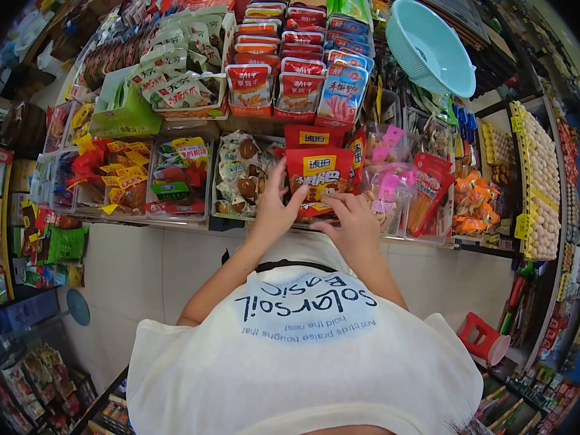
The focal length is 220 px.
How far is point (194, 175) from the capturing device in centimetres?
46.8

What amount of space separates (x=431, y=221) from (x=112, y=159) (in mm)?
967

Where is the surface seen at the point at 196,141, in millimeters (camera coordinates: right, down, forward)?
(-199, -165, 432)

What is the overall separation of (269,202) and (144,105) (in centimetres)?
30.1

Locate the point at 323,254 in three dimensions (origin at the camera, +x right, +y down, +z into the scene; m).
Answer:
(0.067, 0.074, 0.447)

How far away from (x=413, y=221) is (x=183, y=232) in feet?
4.349

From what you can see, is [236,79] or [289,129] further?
[289,129]

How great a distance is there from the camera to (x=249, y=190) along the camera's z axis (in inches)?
18.94

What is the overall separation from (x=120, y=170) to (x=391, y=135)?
0.620 m

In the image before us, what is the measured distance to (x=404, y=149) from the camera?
48.1cm

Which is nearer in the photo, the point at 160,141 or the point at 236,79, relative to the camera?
the point at 236,79

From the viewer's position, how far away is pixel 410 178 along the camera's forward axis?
47.0cm

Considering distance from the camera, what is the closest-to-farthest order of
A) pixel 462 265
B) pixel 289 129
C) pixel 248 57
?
pixel 248 57
pixel 289 129
pixel 462 265

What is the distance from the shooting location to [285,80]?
0.297 metres

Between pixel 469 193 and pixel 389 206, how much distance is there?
0.254 m

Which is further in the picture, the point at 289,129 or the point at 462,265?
the point at 462,265

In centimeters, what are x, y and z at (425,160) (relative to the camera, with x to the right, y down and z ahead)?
(32.6, -14.0, 45.8)

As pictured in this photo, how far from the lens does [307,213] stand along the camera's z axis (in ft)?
1.419

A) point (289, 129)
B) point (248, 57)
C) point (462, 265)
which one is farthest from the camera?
point (462, 265)

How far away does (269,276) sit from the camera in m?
0.350

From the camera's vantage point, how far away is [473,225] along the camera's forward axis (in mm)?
435

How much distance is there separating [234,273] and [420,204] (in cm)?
47.9

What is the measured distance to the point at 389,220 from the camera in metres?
0.479
